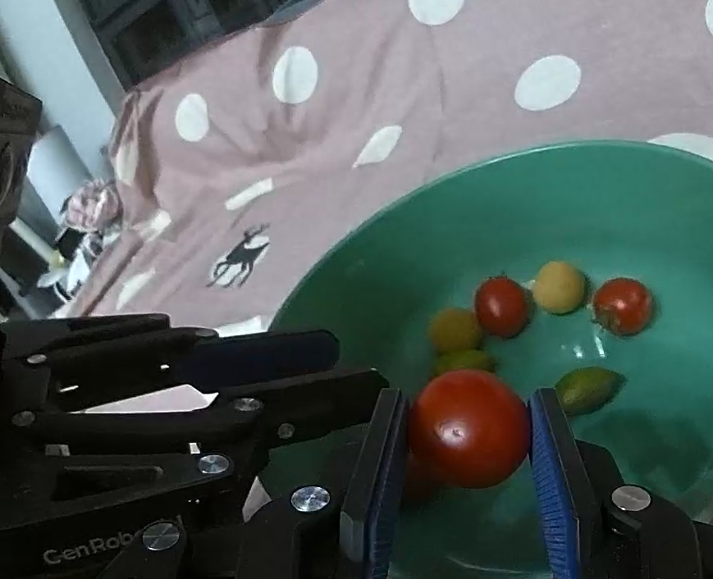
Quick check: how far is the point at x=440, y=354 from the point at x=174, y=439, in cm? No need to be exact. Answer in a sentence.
A string stretched from the point at x=440, y=354 to the point at x=174, y=439 would measure 17 centimetres.
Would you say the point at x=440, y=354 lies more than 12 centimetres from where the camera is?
Yes.
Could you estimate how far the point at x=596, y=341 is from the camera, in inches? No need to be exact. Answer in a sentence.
Measured from the camera, the point at x=596, y=341 is 9 inches away.
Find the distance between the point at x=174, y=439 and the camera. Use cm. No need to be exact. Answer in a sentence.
From the viewpoint of this photo, the point at x=174, y=439 is 11 centimetres away.
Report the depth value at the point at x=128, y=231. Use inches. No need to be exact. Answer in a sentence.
The camera is separated from the point at x=128, y=231 by 29 inches.
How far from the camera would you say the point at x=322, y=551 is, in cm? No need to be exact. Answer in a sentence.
The range from the camera to the point at x=322, y=551 is 7 centimetres.
